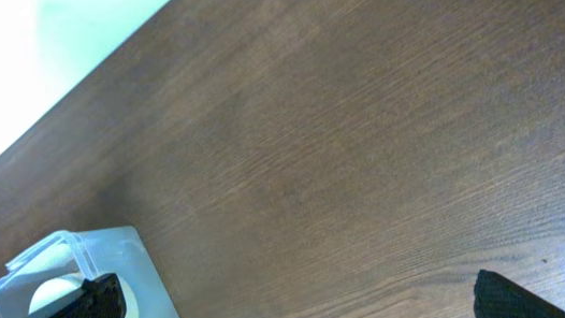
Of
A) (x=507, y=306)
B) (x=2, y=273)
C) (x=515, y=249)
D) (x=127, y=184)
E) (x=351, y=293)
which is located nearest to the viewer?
(x=507, y=306)

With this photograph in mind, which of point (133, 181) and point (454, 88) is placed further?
point (133, 181)

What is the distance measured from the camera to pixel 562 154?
0.913 ft

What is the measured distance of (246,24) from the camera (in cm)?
39.0

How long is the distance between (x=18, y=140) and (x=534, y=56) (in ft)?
2.199

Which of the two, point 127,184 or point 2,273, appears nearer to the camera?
point 127,184

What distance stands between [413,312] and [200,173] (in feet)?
0.886

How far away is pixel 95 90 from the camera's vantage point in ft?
1.572

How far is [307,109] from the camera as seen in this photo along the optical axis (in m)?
0.363

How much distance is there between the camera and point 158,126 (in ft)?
1.435

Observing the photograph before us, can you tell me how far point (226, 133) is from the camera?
1.314 feet

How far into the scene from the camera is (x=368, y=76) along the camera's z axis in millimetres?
339

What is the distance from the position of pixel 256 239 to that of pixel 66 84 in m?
0.344

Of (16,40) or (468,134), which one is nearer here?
(468,134)

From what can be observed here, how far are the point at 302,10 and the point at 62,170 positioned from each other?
40.2 centimetres

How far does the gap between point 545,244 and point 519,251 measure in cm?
2.0

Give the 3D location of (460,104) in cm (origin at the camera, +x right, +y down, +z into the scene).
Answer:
(15.9, -4.9, 30.8)

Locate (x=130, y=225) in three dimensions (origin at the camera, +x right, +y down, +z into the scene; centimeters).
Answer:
(-19.7, 8.6, 45.5)

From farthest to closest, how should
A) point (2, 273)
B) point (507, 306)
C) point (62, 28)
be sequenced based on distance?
point (2, 273) > point (62, 28) > point (507, 306)

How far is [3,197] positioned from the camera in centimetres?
55.6

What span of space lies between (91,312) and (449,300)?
315 mm

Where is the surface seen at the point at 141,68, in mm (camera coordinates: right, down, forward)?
(-179, -115, 448)

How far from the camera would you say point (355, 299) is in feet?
1.127
